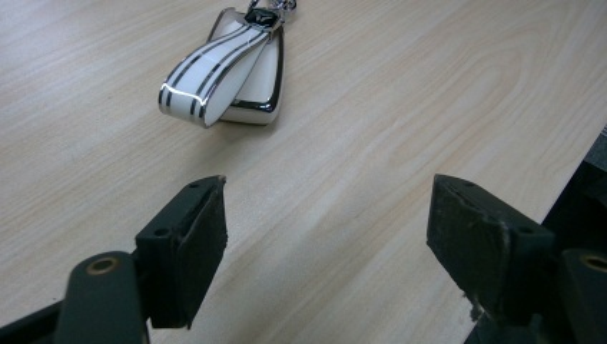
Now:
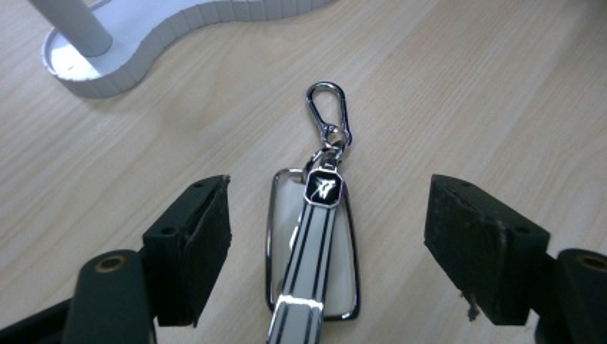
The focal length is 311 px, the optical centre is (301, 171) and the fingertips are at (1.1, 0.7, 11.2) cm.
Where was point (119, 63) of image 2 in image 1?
out of view
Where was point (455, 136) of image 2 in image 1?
[387, 24]
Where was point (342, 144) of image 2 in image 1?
[285, 4]
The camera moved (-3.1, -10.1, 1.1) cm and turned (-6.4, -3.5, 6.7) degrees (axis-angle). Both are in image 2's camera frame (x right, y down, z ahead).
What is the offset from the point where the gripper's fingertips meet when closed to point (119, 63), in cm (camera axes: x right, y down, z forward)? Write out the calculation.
Same point in image 1: out of view, so can't triangulate
Estimated depth: about 17.4 cm
Right of the camera = (x - centre x) * depth / focal length = (119 - 301) * 17.4 / 311 = -10.2 cm
Down from the camera = (y - centre y) * depth / focal length = (63 - 171) * 17.4 / 311 = -6.0 cm
From the fingertips = (right, down, depth) - fingertips = (-10.2, -6.0, 17.4) - (1.1, 0.7, 11.2) = (-11.3, -6.7, 6.2) cm
Would the fingertips close on that exact spot? no
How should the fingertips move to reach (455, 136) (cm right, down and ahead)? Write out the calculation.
Same point in image 1: (387, 24)
Lens distortion: small
Without the rotation = (387, 24) rotated by (6.4, 3.5, -6.7) degrees = (393, -35)
Shift in y = -35 - 136 = -171 px
Pixels from centre = -35 - 171 = -206 px
Depth = (focal length * move down - pixels from centre * move ahead) / shift = (311 * (-10.1) - (-206) * 1.1) / (-171) = (-3141.1 - (-226.6)) / (-171) = -2914.5 / (-171) = 17.0 cm
Right of the camera = (x - centre x) * depth / focal length = (455 - 301) * 17.0 / 311 = 8.4 cm
Down from the camera = (y - centre y) * depth / focal length = (136 - 171) * 17.0 / 311 = -1.9 cm
From the fingertips = (right, down, depth) - fingertips = (8.4, -1.9, 17.0) - (1.1, 0.7, 11.2) = (7.3, -2.6, 5.8) cm
Would the fingertips close on that exact spot? no
